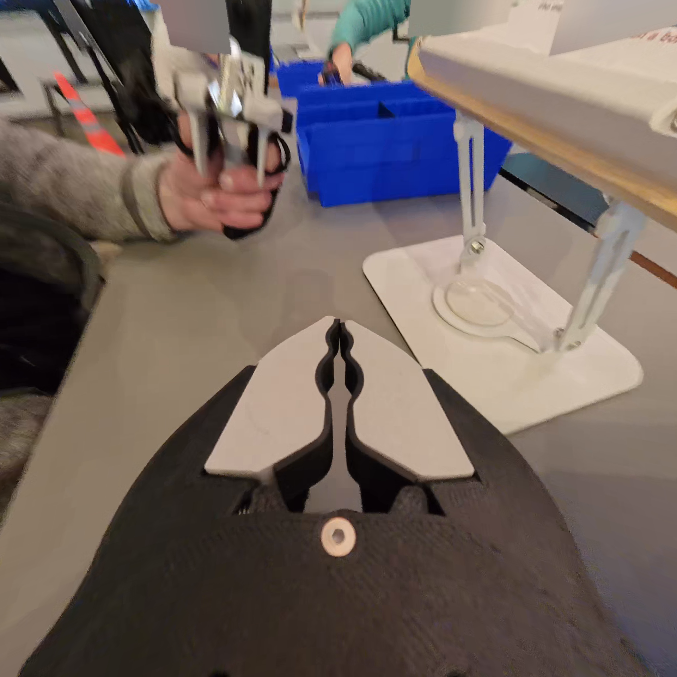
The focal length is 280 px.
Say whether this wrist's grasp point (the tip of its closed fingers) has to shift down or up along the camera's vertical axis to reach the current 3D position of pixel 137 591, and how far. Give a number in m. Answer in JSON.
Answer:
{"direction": "down", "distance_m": 0.047}

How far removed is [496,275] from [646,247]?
20.6 centimetres

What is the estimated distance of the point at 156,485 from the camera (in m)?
0.062

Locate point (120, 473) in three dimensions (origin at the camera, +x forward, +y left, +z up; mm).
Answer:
(191, 147, -91)

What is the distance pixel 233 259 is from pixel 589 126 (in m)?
0.325

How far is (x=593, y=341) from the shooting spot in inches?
9.61

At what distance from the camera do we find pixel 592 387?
21.7cm

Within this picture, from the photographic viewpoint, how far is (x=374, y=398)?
0.084 metres

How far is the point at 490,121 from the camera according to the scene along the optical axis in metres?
0.159

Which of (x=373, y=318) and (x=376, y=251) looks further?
(x=376, y=251)

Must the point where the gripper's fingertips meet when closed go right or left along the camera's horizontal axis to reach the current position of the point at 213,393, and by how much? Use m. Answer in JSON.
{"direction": "left", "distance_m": 0.101}

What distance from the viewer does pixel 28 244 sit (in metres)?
0.261

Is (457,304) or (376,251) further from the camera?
(376,251)

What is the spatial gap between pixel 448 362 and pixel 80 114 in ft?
9.412

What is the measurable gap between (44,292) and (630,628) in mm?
499

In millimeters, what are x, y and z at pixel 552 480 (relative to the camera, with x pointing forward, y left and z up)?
(180, -136, -90)

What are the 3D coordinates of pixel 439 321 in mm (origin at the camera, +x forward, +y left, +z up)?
(266, -95, 16)

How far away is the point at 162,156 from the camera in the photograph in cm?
32.6

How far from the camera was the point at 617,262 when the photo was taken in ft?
0.496

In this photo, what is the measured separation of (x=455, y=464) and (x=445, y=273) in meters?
0.277

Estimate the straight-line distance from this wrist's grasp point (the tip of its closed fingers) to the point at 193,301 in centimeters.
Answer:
21.8

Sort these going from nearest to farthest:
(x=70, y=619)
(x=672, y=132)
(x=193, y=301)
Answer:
(x=70, y=619) → (x=672, y=132) → (x=193, y=301)

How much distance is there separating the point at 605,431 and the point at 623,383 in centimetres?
4.7

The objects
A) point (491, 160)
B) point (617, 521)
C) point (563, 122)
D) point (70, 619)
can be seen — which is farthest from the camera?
point (491, 160)

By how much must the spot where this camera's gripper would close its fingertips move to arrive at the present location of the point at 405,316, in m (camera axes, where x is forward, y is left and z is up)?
(0.125, -0.063, 0.013)

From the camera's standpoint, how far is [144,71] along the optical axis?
1798 millimetres

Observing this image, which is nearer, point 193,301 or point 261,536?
point 261,536
